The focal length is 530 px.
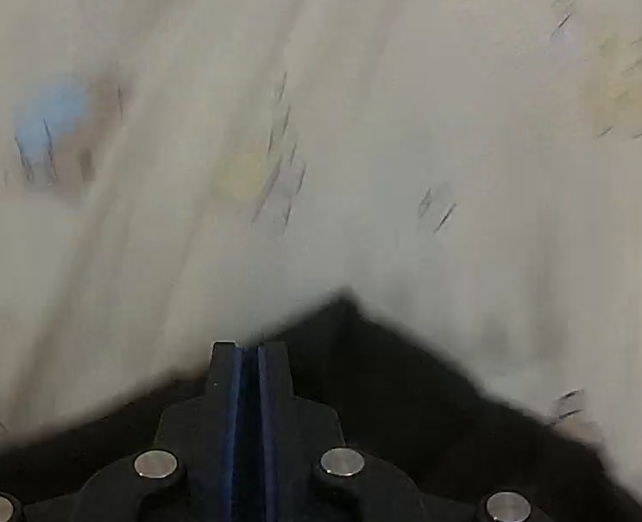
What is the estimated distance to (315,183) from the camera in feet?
0.47

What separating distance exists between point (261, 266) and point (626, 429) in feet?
0.36

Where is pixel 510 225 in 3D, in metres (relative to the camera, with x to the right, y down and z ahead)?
(0.053, -0.009, 0.141)

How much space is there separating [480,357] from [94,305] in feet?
0.33

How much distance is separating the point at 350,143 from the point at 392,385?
68 mm

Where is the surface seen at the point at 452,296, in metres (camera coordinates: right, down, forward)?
(0.034, 0.009, 0.133)

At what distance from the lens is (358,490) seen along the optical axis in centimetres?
7.3

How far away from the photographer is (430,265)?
13.6 cm

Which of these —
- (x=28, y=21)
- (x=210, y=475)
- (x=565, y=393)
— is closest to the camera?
(x=210, y=475)

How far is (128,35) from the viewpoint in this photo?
0.16 m

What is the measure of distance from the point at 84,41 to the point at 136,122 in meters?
0.05

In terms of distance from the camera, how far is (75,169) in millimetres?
144

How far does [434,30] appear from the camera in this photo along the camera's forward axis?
165 mm

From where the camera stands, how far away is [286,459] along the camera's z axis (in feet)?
0.27

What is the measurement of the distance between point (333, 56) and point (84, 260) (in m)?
0.10

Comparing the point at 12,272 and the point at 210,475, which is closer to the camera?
the point at 210,475

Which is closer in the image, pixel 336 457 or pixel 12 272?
pixel 336 457

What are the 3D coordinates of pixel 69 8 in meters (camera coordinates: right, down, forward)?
(-0.094, -0.096, 0.169)

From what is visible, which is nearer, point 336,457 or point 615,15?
point 336,457

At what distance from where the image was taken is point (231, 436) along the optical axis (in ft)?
0.29

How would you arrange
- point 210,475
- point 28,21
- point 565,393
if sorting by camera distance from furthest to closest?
1. point 28,21
2. point 565,393
3. point 210,475

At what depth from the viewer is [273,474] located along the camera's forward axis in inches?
3.13

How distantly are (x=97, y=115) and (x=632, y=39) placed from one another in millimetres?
201
